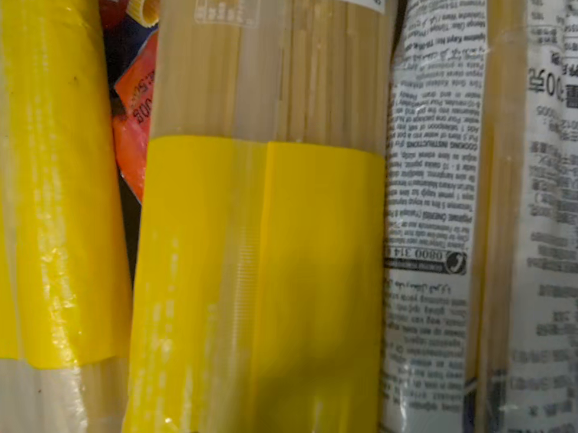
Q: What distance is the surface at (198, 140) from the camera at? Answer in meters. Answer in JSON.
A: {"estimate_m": 0.127}
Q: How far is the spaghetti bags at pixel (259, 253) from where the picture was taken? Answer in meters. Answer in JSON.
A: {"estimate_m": 0.118}
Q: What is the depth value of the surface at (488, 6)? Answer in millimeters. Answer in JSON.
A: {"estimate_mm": 122}
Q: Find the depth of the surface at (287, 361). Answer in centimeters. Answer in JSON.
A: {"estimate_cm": 11.4}
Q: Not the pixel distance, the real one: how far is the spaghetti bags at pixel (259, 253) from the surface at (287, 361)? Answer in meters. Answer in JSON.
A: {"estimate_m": 0.029}
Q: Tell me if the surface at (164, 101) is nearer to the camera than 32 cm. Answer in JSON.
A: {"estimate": true}
